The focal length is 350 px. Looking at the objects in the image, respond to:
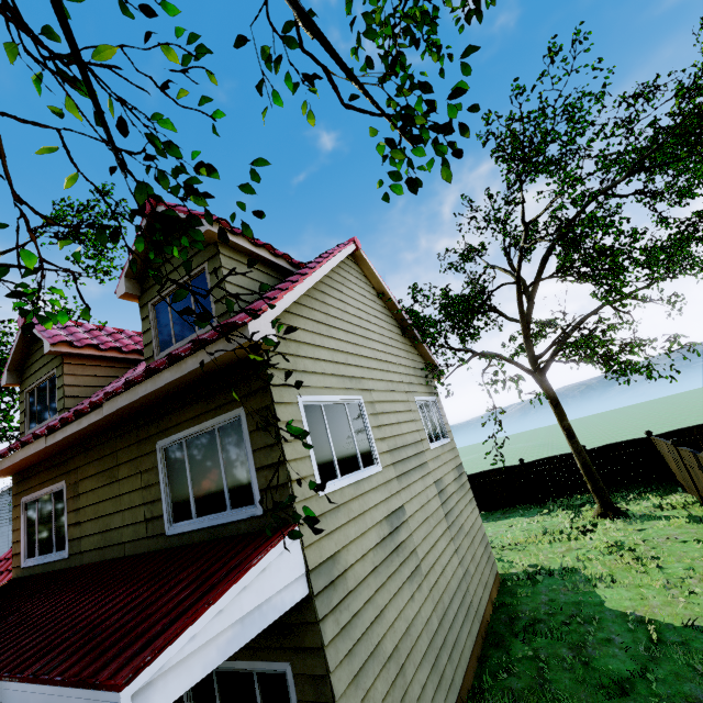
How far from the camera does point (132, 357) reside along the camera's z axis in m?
8.76

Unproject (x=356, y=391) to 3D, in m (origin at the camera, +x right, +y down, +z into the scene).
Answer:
(0.09, 0.76, 6.67)

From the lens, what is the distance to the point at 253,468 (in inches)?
181

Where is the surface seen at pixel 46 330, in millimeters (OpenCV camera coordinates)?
(-6731, -473, 7762)

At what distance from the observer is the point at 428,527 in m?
7.18

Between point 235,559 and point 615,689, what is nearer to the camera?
point 235,559

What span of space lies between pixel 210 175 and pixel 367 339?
5311 millimetres

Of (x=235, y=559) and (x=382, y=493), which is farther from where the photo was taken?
(x=382, y=493)

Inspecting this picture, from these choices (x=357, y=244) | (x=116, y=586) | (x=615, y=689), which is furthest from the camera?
(x=357, y=244)

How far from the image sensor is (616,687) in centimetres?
547

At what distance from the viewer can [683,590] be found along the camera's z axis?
734 cm

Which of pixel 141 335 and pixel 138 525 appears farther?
pixel 141 335

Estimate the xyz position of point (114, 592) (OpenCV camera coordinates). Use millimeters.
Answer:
(-2823, 2875, 4191)

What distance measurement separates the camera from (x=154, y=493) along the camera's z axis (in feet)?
18.2

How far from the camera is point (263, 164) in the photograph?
3311 millimetres

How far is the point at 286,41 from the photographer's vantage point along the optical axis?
326 cm

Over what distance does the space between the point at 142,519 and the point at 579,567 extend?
10749 millimetres

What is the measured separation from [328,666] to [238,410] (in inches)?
121

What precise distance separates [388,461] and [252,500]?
2.90 meters

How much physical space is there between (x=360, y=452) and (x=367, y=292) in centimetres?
453

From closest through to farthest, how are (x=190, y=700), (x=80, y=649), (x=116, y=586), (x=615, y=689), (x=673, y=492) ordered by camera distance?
(x=80, y=649)
(x=116, y=586)
(x=190, y=700)
(x=615, y=689)
(x=673, y=492)

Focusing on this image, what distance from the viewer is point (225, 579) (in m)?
3.37

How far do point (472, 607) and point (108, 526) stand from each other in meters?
7.42
